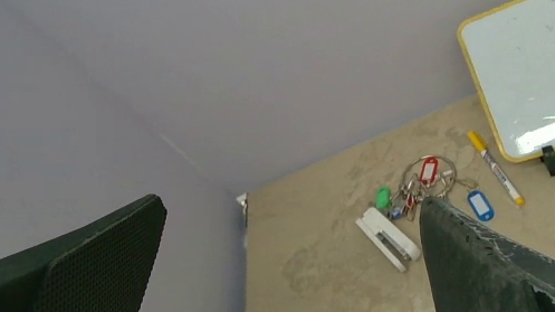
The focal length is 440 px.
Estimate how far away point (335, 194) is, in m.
0.732
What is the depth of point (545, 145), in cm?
56.3
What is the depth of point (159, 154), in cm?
68.2
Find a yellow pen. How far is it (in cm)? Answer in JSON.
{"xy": [496, 170], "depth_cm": 61.2}
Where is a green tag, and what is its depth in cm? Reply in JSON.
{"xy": [384, 197], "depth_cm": 67.1}
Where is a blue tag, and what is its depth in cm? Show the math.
Location: (481, 206)
Endpoints: (471, 190), (489, 220)
Size in pixels = √((489 - 471)² + (220 - 190)²) = 35 px
Physical size ≈ 4.7 cm
Distance = focal length · physical size / size in pixels = 440 · 4.7 / 35 = 59.1 cm
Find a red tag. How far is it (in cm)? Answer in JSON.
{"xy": [428, 170], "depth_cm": 67.1}
